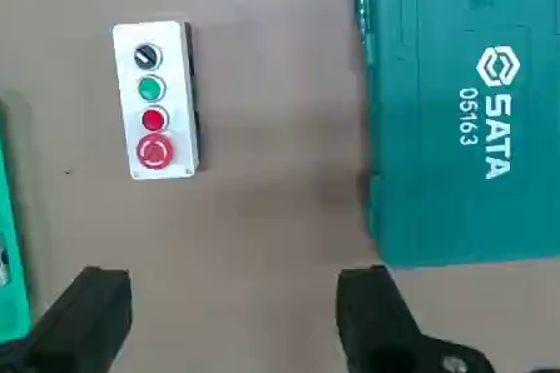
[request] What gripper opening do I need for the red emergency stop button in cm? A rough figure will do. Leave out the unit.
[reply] 4
